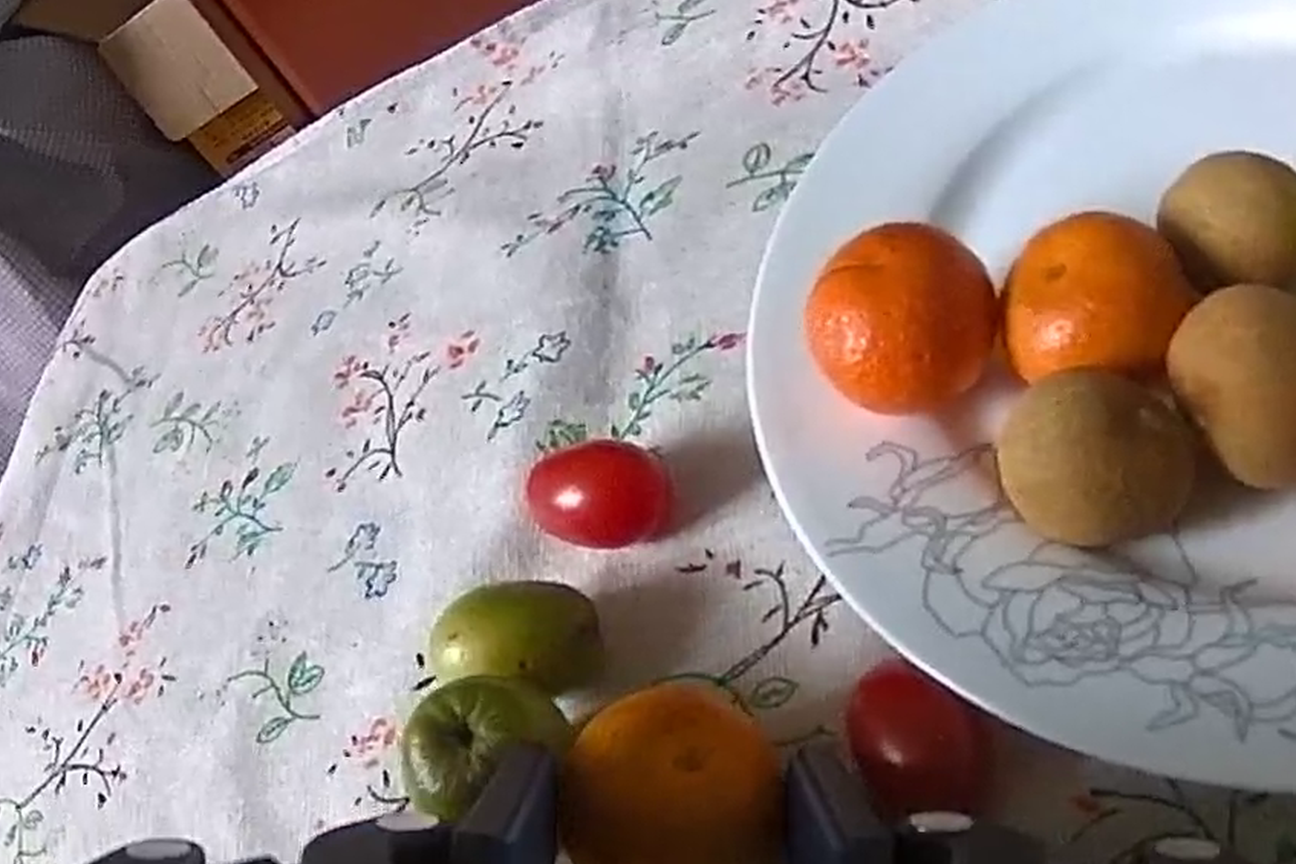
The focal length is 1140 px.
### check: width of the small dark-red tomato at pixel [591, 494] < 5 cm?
Yes

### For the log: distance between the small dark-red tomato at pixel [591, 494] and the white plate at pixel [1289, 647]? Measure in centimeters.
12.6 cm

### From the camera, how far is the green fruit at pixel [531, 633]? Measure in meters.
0.196 m

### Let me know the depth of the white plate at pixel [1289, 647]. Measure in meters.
0.141 m

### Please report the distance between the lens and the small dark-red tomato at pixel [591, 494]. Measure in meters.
0.214 m

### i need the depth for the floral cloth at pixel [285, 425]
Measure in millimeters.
308 mm

